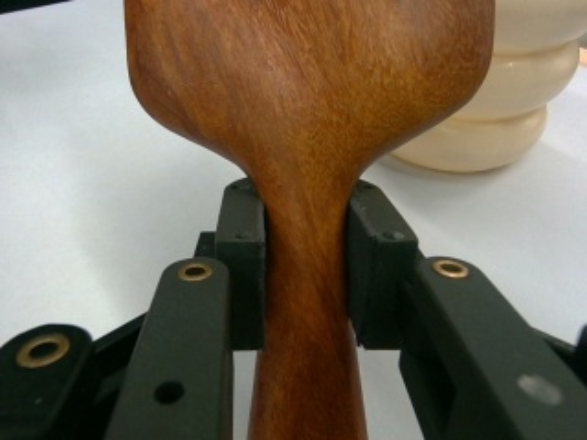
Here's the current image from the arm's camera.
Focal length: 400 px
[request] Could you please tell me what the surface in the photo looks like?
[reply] A plain, whitish surface.
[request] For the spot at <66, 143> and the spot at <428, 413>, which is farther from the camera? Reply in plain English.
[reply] Looks like the spot at <66, 143>.
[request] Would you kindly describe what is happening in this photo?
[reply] A dark gripper with two jaws is holding a smooth, reddish-brown wooden object by its narrow part, while the wider part extends towards the top of the photo. Behind it on the right is a glossy, cream-coloured object with rounded tiers. Both are seen against a whitish surface.
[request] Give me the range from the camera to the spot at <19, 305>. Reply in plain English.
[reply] It's about 15.7 centimetres away.
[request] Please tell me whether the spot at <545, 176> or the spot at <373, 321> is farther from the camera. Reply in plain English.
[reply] That's the spot at <545, 176>.
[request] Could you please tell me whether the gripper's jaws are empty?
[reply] No, they're holding something.
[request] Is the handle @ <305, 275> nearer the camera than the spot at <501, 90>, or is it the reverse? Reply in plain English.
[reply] The handle @ <305, 275>, by the look of it.
